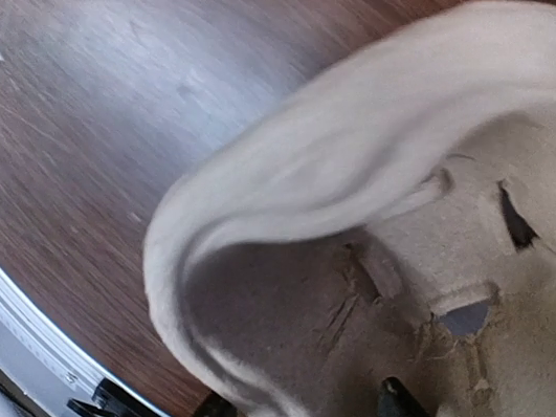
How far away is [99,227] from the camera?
0.441 ft

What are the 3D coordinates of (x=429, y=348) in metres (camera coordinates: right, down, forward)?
(0.046, 0.043, 0.096)

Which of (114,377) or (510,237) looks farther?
(114,377)

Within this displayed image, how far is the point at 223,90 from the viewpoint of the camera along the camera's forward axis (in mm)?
87

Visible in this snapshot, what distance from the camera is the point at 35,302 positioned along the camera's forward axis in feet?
0.710

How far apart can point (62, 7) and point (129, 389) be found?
0.247 metres

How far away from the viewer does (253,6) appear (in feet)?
0.240

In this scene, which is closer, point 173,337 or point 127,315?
point 173,337

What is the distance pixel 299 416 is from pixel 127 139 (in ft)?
0.313

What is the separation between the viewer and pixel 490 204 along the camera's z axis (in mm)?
77

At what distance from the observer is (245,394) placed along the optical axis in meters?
0.078

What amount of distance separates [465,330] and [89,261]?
0.517 ft

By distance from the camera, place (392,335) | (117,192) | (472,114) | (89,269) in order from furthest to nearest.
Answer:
(89,269), (117,192), (392,335), (472,114)

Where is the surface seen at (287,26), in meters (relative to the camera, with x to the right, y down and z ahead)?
(0.002, -0.041, 0.073)

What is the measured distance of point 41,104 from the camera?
11.4 cm

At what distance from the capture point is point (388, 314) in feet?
0.323

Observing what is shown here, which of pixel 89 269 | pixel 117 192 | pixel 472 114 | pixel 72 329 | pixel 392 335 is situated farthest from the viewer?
pixel 72 329

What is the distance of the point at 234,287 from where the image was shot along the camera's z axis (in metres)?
0.082

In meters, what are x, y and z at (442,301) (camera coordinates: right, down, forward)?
(0.048, 0.027, 0.094)

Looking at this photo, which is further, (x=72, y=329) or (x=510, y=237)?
(x=72, y=329)

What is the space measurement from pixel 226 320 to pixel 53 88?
10.3 cm

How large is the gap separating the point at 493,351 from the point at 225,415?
0.256 ft

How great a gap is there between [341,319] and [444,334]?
0.035m
